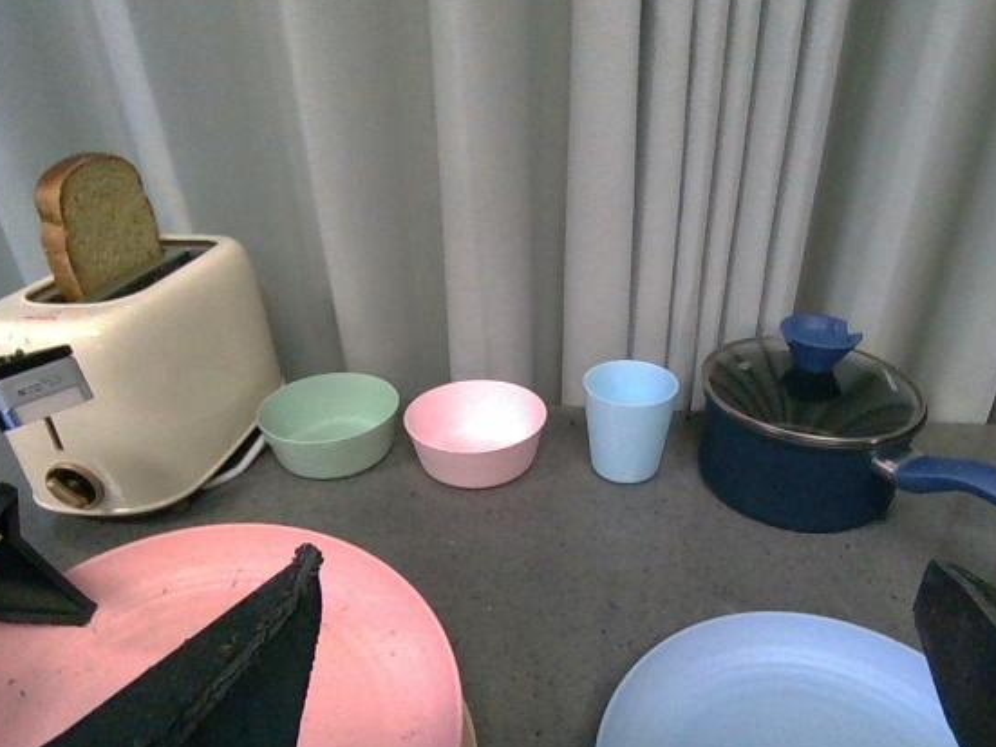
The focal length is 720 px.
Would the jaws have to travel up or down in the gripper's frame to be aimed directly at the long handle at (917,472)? In the tool frame, pointing straight at the long handle at (917,472) requires the gripper to move down.
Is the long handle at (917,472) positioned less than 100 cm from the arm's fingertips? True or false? true
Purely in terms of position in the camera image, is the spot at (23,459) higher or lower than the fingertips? The spot at (23,459) is higher in the camera image.
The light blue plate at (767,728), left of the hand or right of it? Compared with the jaws, the light blue plate at (767,728) is off to the right.
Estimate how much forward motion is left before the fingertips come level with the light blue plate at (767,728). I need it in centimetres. In the pointing direction, the distance still to close between the jaws and the light blue plate at (767,728) is 17.6 cm.
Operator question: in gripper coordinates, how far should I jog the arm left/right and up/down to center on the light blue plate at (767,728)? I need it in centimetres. Aligning the claw with the light blue plate at (767,728) in the tool frame takes 10.7 cm right and 26.9 cm down.
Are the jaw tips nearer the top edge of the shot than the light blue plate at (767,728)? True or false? True.
